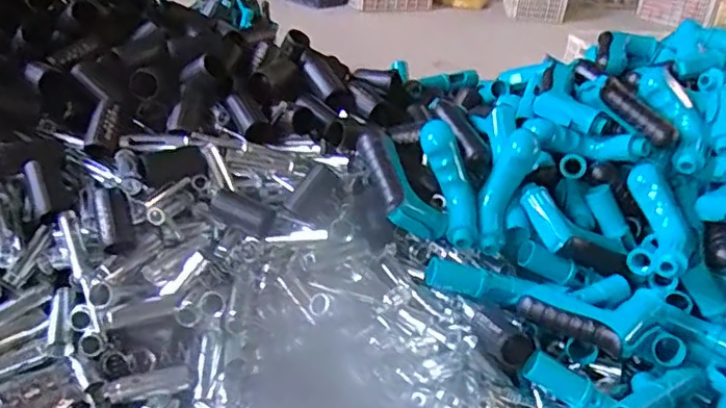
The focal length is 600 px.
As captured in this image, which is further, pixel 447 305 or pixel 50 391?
pixel 447 305

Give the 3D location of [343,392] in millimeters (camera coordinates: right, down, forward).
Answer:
(-18, 173, 552)

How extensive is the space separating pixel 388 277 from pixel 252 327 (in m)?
0.15

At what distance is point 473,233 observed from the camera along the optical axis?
25.87 inches

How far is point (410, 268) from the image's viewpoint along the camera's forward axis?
0.68m

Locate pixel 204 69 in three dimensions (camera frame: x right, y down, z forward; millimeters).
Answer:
(-181, -154, 689)

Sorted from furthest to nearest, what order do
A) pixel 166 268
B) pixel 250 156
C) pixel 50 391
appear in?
1. pixel 250 156
2. pixel 166 268
3. pixel 50 391

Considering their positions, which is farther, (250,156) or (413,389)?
(250,156)

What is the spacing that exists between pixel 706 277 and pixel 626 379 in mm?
149

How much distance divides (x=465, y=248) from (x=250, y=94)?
1.032 feet

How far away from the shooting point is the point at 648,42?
2.956 ft

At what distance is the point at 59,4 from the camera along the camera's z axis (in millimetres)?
703

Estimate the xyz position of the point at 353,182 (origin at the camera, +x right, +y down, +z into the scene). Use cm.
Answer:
(-1.2, -2.5, 71.3)

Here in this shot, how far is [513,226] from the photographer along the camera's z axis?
68.9 centimetres

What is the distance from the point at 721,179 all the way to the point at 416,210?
1.185ft

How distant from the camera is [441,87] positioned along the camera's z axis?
0.93m

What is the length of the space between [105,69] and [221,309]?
0.32m

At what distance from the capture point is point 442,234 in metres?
0.67

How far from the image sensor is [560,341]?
63.8 cm

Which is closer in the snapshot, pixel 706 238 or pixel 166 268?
pixel 166 268

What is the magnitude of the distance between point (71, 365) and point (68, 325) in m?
0.04

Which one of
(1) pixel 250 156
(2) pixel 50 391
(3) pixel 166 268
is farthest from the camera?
(1) pixel 250 156

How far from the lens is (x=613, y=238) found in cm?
70.1
